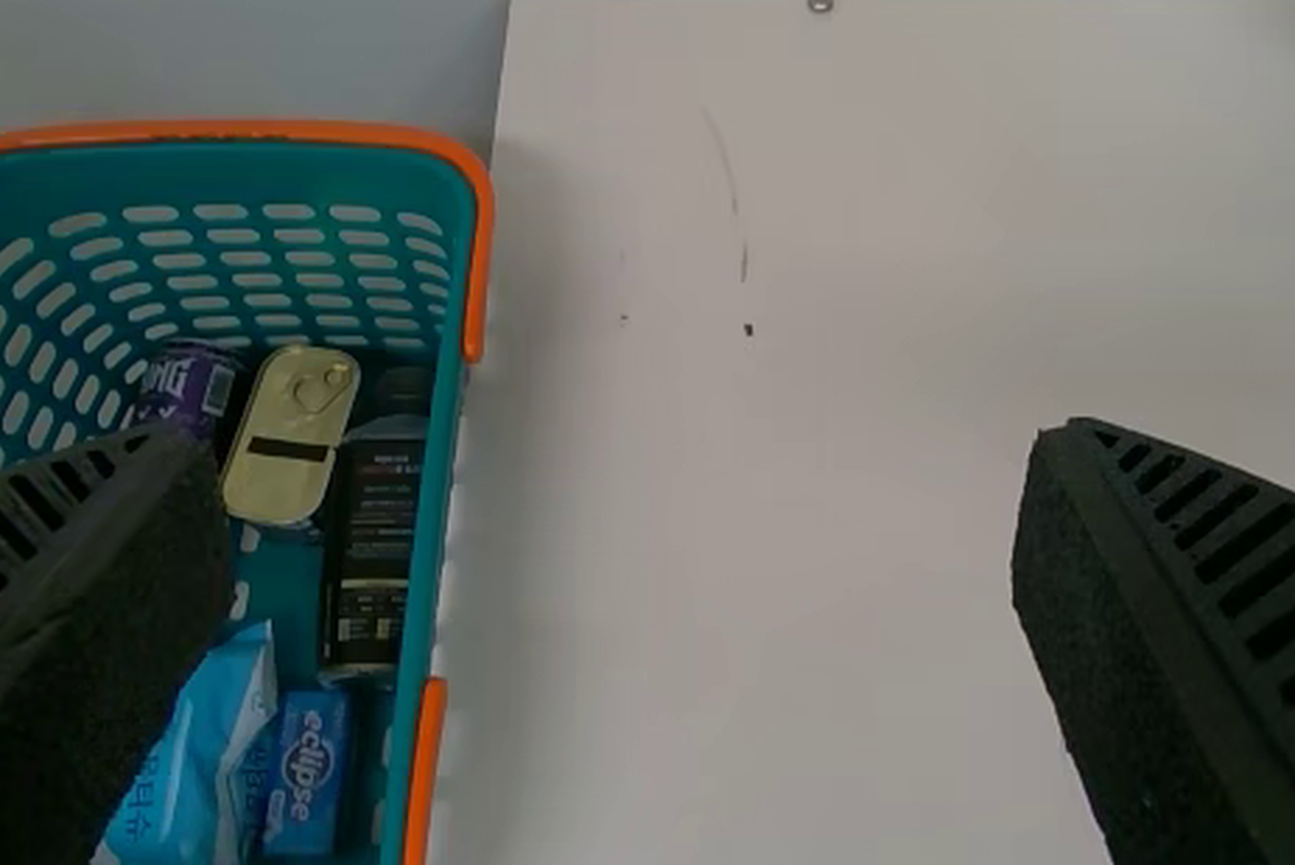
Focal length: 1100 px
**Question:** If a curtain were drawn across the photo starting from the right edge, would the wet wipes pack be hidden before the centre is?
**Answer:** no

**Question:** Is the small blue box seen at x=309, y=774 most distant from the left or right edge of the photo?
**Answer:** right

